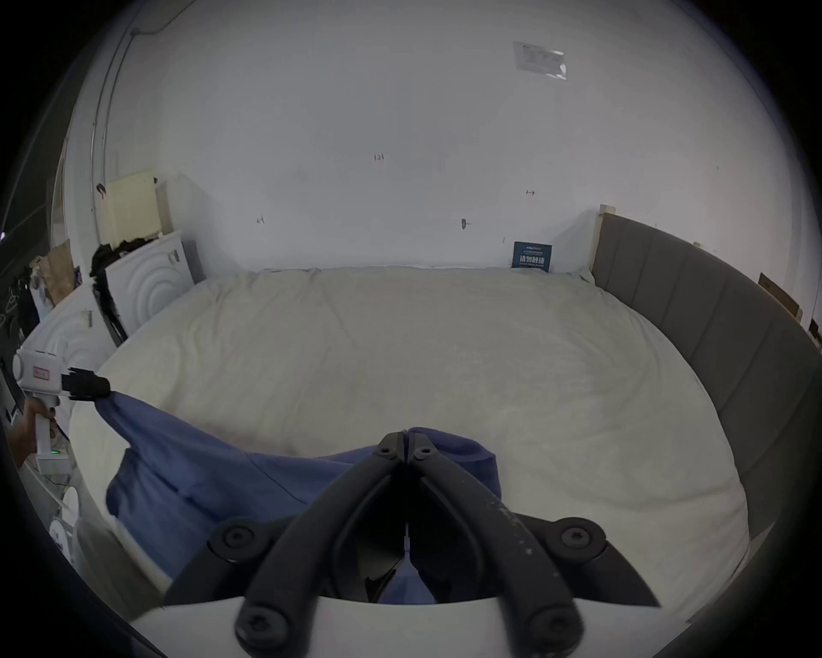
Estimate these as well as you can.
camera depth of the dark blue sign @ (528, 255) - 95.2 cm
